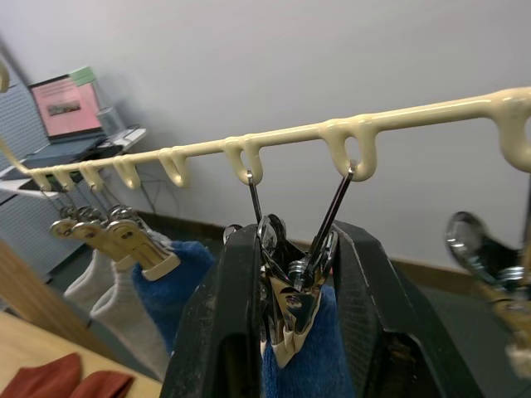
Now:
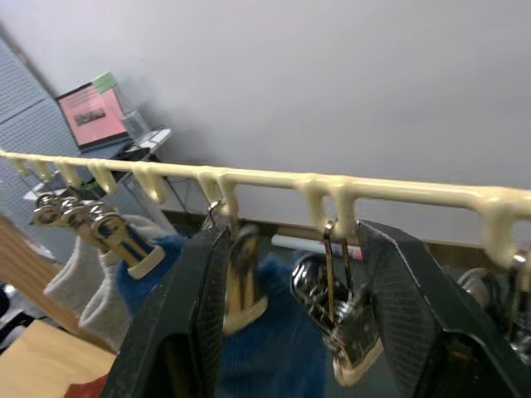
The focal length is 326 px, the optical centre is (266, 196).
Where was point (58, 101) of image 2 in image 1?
[31, 89]
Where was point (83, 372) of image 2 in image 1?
[33, 357]
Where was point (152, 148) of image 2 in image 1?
[125, 146]
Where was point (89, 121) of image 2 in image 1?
[62, 113]
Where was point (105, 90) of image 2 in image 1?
[83, 84]
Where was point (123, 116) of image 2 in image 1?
[98, 111]
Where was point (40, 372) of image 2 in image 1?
out of view
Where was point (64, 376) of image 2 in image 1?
[13, 360]
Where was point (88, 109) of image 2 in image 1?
[62, 101]
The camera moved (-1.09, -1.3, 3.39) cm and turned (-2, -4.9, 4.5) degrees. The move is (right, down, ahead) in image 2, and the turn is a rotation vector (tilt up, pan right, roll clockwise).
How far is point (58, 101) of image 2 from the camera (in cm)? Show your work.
In image 1: (31, 89)
Lens distortion: small
Without the rotation = (31, 89) rotated by (2, 4.9, -4.5) degrees = (61, 100)
Shift in x = 61 - 58 = 3 px, too small to triangulate
Depth by eye: about 125.8 cm
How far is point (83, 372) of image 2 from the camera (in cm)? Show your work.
In image 1: (33, 357)
Lens distortion: small
Without the rotation = (33, 357) rotated by (2, 4.9, -4.5) degrees = (88, 351)
Shift in y = 351 - 372 = -21 px
Pixels from centre = 351 - 196 = 155 px
Depth = (focal length * move down - pixels from centre * move ahead) / shift = (326 * (-1.3) - 155 * 3.39) / (-21) = (-423.8 - 525.45) / (-21) = -949.25 / (-21) = 45.2 cm
